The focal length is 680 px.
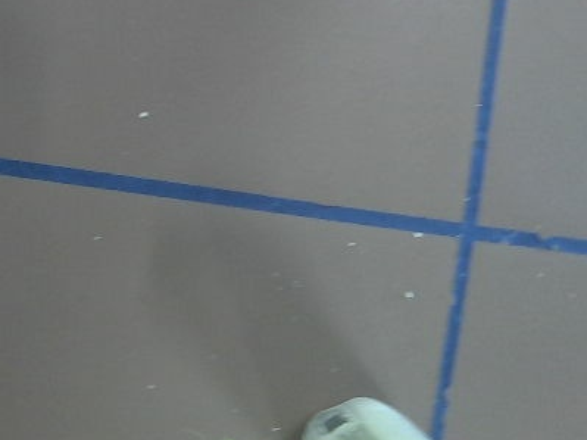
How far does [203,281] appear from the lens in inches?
16.35

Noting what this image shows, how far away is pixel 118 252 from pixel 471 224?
0.734 feet

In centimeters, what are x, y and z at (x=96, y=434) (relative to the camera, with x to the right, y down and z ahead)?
(-11.9, 13.0, 40.5)

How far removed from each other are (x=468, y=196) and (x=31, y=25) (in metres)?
0.288

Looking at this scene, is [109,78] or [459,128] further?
[459,128]

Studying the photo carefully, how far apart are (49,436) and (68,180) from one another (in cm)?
15.4

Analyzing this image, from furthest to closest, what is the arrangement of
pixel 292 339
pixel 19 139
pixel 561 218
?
pixel 561 218
pixel 292 339
pixel 19 139

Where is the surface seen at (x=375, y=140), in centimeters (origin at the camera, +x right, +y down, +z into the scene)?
(5.1, -5.0, 43.4)

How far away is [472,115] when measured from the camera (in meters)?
0.446

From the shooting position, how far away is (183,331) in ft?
1.357

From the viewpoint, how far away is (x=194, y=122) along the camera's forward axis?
411mm

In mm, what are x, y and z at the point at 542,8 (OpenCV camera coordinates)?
(159, -136, 453)

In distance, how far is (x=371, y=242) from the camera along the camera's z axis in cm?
43.6

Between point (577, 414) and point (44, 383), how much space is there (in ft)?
1.130

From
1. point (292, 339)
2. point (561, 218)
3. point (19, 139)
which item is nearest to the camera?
point (19, 139)

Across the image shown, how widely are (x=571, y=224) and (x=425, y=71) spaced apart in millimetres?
140

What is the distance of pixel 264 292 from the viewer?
1.388 ft

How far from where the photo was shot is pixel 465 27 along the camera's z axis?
1.454ft

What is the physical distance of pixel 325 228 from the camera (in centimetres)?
43.0

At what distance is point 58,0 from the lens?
39.2cm

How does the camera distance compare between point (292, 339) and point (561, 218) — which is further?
point (561, 218)

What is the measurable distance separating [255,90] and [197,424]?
8.21 inches

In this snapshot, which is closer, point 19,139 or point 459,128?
point 19,139
